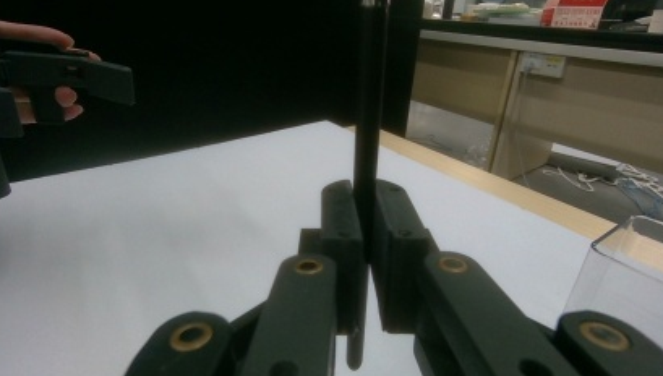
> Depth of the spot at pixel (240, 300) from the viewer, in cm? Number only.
27.6
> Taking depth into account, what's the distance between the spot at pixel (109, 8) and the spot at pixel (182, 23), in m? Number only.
0.132
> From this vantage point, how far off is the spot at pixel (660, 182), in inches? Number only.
71.6
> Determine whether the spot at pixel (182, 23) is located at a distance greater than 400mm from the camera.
yes
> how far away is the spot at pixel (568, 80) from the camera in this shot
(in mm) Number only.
1342
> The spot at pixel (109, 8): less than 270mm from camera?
no
